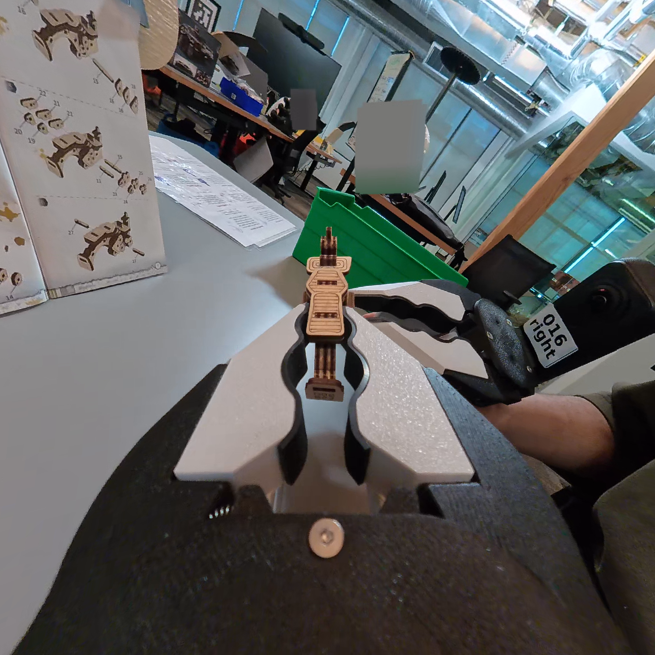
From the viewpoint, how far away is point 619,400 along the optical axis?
0.298 meters

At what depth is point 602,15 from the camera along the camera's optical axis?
2750mm

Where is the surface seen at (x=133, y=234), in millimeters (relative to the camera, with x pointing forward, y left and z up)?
(221, 142, 69)

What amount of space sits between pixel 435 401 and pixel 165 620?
0.229 feet

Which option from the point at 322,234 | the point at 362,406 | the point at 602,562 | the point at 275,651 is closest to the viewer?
the point at 275,651

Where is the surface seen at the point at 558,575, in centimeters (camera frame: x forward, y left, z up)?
(4.7, -3.9, -4.1)

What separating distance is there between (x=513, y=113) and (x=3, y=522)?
6572 millimetres

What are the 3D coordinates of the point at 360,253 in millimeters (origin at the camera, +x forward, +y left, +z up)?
(409, -47, 102)

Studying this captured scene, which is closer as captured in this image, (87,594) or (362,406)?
(87,594)

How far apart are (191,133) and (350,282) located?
292.2 centimetres

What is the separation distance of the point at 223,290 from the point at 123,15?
0.183 m

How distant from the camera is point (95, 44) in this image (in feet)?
0.578

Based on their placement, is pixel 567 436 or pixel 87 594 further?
pixel 567 436

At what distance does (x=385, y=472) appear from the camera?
0.221 ft

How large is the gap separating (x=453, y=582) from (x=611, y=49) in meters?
4.472

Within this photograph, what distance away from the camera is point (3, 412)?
12.6 centimetres

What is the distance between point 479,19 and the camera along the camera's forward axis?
12.520ft

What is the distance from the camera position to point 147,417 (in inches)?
6.13

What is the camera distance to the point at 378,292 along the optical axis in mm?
172

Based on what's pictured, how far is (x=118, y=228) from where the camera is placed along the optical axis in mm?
209

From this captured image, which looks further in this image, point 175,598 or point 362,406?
point 362,406

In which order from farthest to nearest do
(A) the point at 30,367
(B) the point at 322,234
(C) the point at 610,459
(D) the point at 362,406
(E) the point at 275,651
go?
(B) the point at 322,234, (C) the point at 610,459, (A) the point at 30,367, (D) the point at 362,406, (E) the point at 275,651

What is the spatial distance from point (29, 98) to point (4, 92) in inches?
0.40
